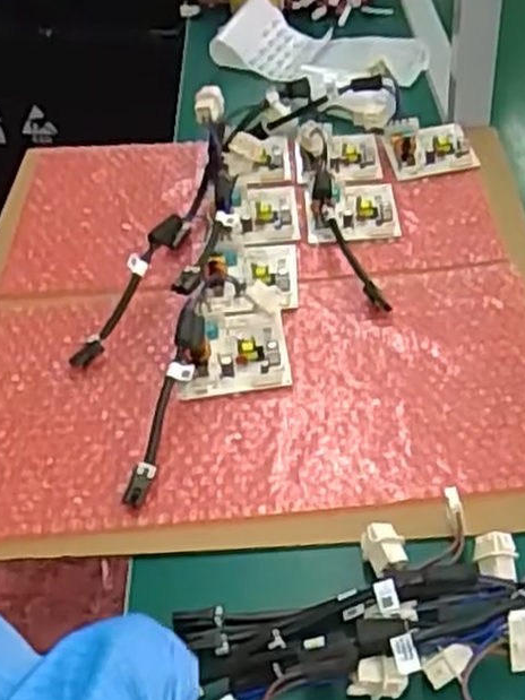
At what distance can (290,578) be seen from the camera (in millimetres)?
583

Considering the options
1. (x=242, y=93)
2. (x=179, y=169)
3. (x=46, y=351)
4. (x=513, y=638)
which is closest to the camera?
(x=513, y=638)

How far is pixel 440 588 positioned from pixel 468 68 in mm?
900

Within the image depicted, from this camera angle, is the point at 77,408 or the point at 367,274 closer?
the point at 77,408

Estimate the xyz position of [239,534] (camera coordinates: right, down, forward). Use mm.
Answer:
(-15, 122, 587)

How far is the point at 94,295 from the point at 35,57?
28.55 inches

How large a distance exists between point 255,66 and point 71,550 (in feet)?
2.441

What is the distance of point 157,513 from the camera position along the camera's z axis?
23.58 inches

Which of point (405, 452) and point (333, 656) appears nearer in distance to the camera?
point (333, 656)

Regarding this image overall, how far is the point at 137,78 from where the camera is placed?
1.318 meters

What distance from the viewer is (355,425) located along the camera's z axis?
25.43 inches

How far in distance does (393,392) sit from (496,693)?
0.248m

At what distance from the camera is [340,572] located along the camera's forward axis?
1.893 feet

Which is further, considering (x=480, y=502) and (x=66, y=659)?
(x=480, y=502)

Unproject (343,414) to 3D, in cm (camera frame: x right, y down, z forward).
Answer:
(6.0, 4.8, 65.5)

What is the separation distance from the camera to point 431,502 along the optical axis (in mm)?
581

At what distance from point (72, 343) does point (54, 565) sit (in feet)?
0.671

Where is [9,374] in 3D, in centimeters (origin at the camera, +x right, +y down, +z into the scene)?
(-19.2, 2.0, 70.7)

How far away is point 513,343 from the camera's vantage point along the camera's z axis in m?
0.686

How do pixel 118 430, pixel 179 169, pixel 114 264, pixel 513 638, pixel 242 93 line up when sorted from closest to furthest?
1. pixel 513 638
2. pixel 118 430
3. pixel 114 264
4. pixel 179 169
5. pixel 242 93

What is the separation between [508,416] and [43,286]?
0.411 meters

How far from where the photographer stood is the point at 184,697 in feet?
1.161

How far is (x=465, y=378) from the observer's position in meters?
0.670
